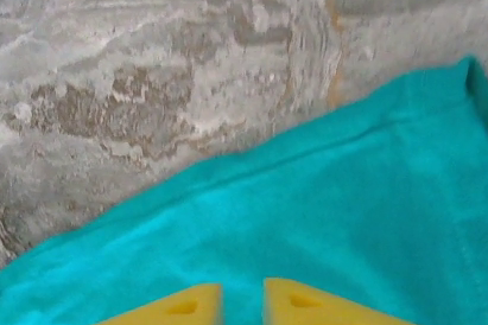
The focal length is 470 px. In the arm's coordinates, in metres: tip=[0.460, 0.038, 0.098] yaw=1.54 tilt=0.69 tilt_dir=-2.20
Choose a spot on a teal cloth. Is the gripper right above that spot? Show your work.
Teal cloth: pixel (399, 204)
Spot straight below the gripper: (373, 214)
Offset right in the image ≈ 0.009 m
Offset up in the image ≈ 0.004 m
Image right, in the arm's axes = (cos(yaw), sin(yaw)) = (cos(1.54), sin(1.54)) = (0.031, 1.000)
Image up, in the arm's axes = (-sin(yaw), cos(yaw)) = (-1.000, 0.031)
Move = offset right × image right + offset up × image up = 0.009 × (0.031, 1.000) + 0.004 × (-1.000, 0.031) = (-0.004, 0.009) m
New position = tip + move = (0.460, 0.038) + (-0.004, 0.009) = (0.456, 0.047) m
Distance to move = √((-0.004)² + 0.009²) = 0.010 m
Lined up (within 0.02 m)? 0.010 < 0.02, so yes
